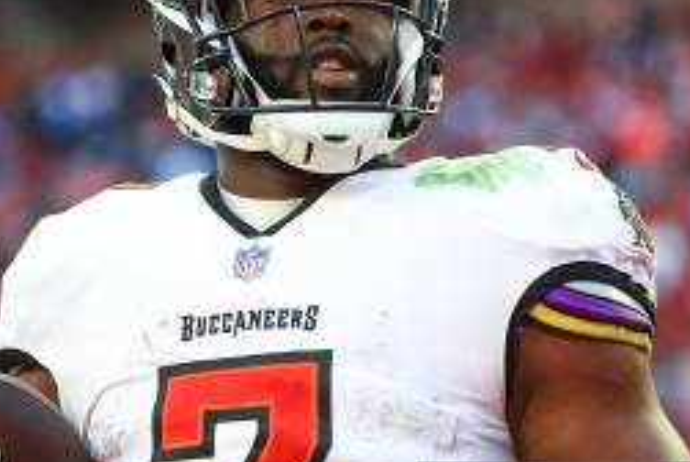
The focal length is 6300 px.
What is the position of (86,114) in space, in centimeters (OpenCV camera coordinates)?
(-143, -65, 3491)

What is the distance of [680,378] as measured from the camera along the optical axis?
24.5m

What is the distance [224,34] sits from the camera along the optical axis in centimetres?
667

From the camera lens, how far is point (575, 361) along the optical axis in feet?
20.4

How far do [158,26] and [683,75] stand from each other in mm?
23214

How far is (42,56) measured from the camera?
1512 inches

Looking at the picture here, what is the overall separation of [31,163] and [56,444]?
2792 centimetres

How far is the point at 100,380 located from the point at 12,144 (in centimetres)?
2859

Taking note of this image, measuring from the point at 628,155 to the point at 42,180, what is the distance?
620 cm

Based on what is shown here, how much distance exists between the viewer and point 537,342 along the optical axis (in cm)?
624

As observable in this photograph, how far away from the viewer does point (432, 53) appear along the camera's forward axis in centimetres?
680

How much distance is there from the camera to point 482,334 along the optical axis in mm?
6251

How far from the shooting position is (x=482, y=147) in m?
30.4

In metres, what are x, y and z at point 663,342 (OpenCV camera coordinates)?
(1.27, 0.44, 25.17)

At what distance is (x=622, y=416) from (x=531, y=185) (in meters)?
0.29

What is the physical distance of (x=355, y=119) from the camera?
21.4ft

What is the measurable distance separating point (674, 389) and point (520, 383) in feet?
59.2

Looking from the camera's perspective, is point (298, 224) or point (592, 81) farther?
point (592, 81)

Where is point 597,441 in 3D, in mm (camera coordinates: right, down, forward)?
(248, 206, 6184)

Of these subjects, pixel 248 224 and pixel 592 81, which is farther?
pixel 592 81
